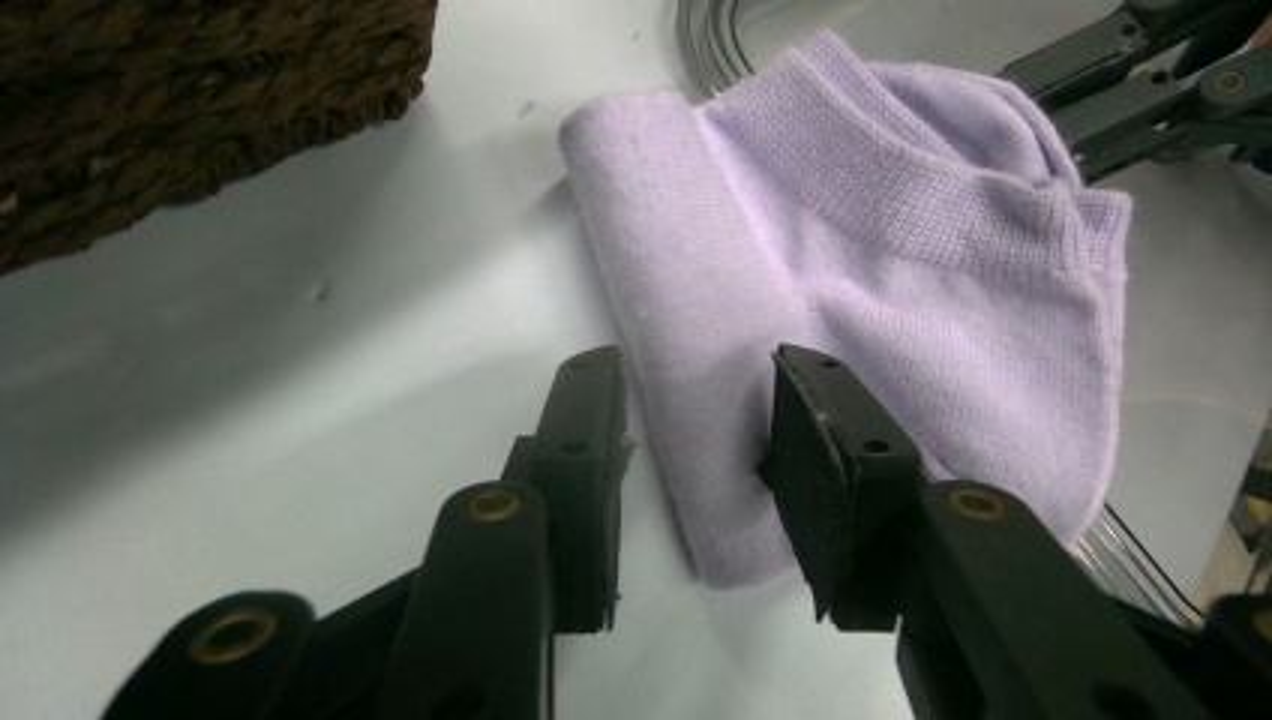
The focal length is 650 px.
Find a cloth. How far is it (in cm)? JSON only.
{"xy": [850, 214], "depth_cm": 10.3}
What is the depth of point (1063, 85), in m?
0.14
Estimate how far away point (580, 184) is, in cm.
10.1
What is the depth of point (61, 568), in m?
0.08
